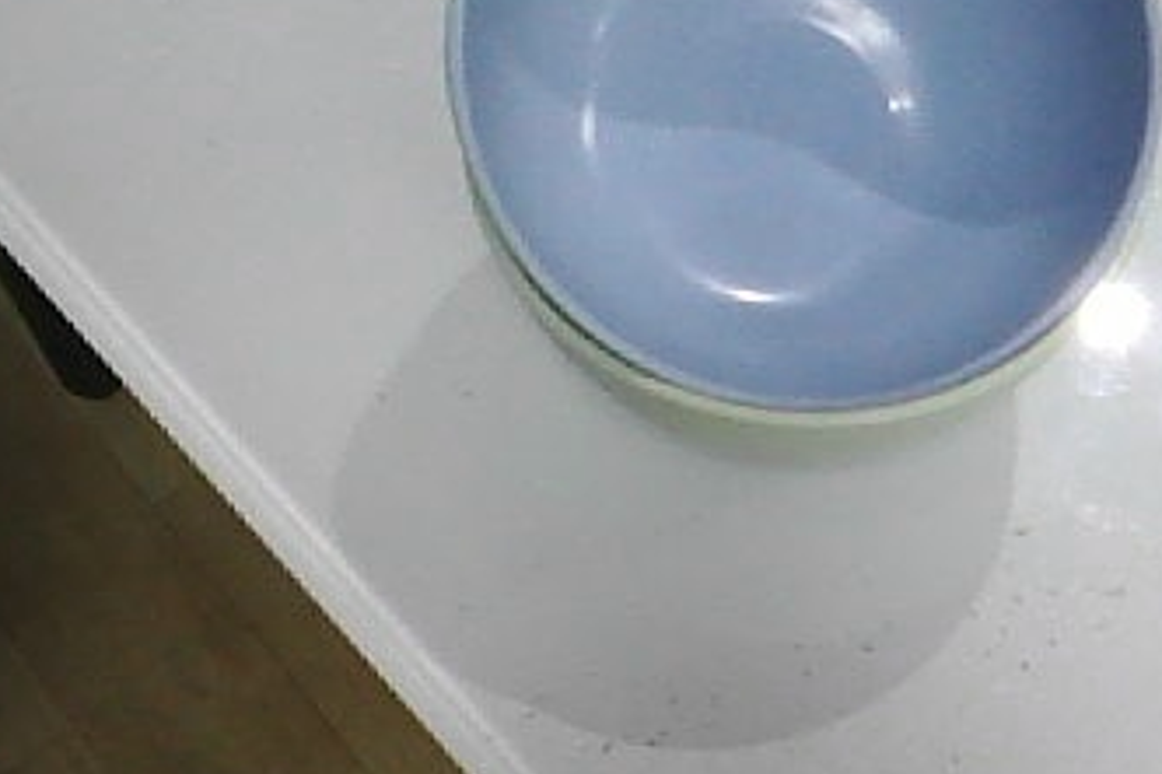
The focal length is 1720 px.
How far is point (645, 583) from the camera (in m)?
0.36
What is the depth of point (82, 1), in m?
0.42
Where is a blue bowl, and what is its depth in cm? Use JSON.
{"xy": [803, 36], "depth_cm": 37.8}
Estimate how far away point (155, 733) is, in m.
1.15
